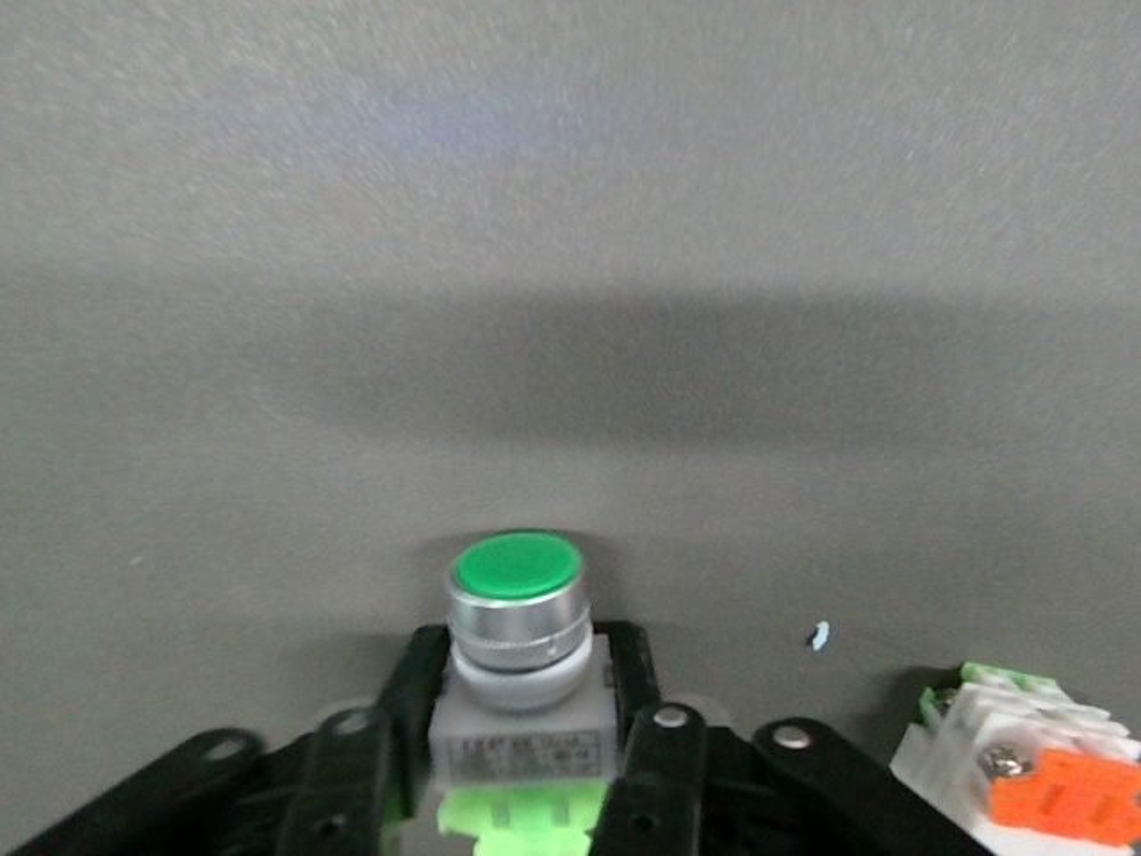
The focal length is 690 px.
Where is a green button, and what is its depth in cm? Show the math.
Location: (517, 566)
Edges: (457, 565), (580, 565)
Apparent size = 580 − 457 = 123 px
Actual size ≈ 2.4 cm
Depth = focal length × actual size / apparent size = 690 × 2.4 / 123 = 13.5 cm
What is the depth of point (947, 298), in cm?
13.6
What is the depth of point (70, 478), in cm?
14.1
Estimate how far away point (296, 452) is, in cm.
14.1
